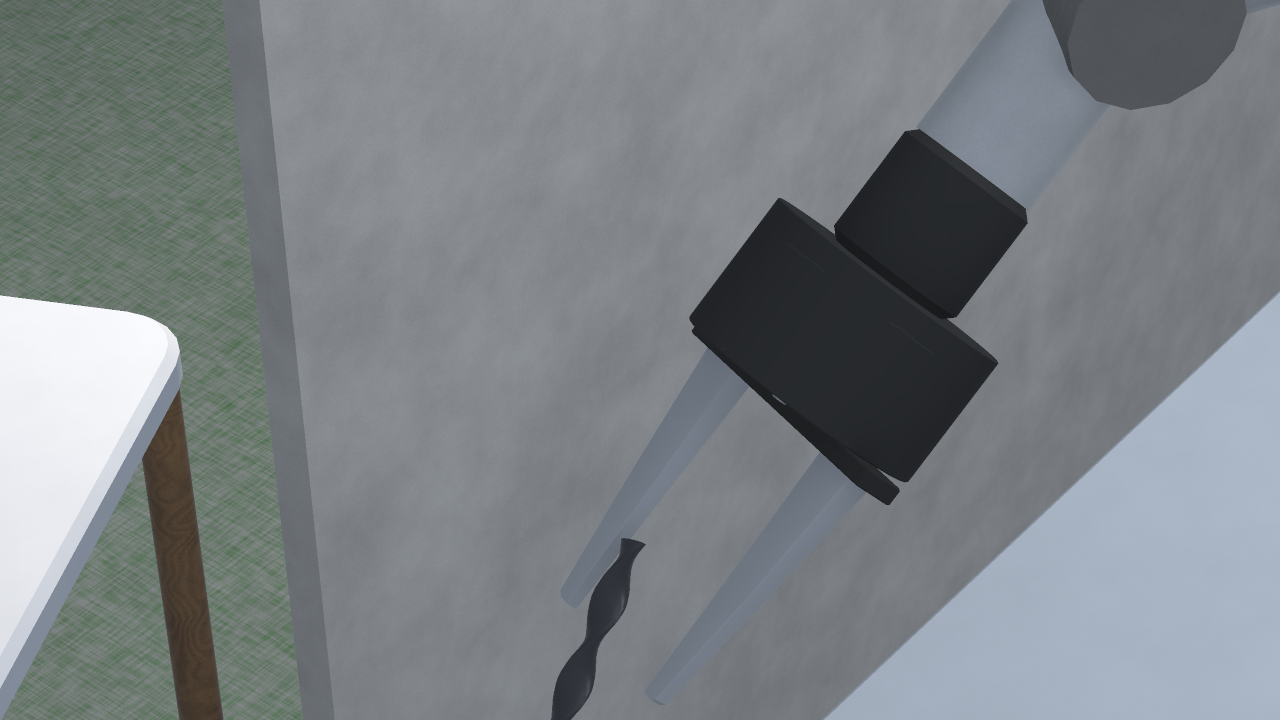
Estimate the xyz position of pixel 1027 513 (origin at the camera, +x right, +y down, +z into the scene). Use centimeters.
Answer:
(22.5, 8.9, 199.3)

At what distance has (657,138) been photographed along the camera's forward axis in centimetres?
151.7

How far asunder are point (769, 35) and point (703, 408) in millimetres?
548

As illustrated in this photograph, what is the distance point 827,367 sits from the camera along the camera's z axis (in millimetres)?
973

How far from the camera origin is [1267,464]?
4.688 feet

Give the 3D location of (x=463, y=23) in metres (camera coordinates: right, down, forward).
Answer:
(-0.070, -0.134, 1.368)

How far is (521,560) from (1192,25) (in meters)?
0.646

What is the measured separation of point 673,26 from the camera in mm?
1492

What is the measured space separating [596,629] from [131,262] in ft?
6.164

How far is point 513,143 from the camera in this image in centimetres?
142.9

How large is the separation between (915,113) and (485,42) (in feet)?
1.216

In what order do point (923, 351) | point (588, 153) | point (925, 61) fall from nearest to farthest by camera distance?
point (923, 351) → point (588, 153) → point (925, 61)

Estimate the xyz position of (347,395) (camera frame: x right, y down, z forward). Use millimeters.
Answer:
(-119, 14, 1402)

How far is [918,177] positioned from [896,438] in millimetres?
75

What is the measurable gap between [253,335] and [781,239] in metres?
1.819

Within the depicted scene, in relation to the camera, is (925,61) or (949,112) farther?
(925,61)

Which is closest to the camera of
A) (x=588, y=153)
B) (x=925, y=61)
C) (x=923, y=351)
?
(x=923, y=351)

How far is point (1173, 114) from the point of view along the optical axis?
76.50 inches

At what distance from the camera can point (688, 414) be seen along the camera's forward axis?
104.1 cm

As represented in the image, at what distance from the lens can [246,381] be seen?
2725 millimetres

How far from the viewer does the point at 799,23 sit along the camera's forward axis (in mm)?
1576

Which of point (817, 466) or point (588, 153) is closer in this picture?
point (817, 466)

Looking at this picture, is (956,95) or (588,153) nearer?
(956,95)
